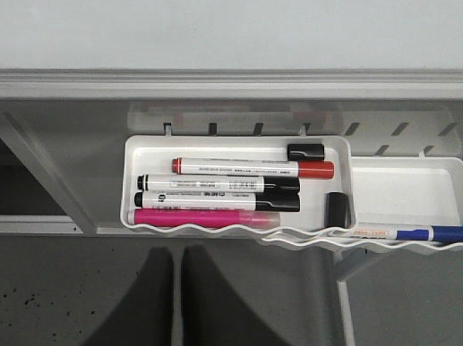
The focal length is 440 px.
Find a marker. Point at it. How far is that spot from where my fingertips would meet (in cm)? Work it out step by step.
Where the fingertips would meet: at (182, 276), depth ~ 11.7 cm
Marker: at (183, 166), depth ~ 39.7 cm
Forward = object depth - fingertip depth = 39.7 - 11.7 = 28.0 cm
Right of the fingertips ~ 0.2 cm
Down from the fingertips ~ -2.4 cm
Distance = sqrt(forward**2 + right**2 + down**2) = sqrt(28.0**2 + 0.2**2 + (-2.4)**2) = 28.1 cm
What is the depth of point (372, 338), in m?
0.946
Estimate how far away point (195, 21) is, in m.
0.241
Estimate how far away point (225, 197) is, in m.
0.387
